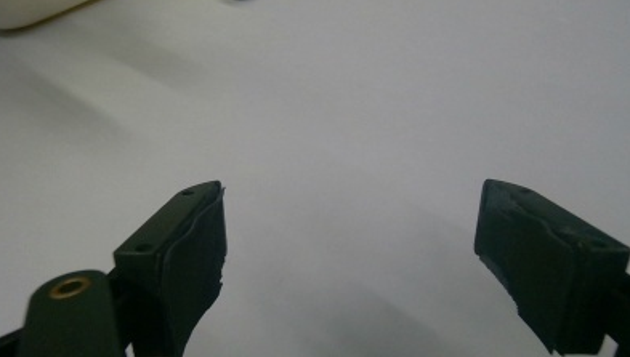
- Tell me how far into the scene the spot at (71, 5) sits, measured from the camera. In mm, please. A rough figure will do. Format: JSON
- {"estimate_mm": 307}
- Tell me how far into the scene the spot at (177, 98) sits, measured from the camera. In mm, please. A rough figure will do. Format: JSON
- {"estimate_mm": 220}
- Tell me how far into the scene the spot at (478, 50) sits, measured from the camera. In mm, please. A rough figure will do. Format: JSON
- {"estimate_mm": 234}
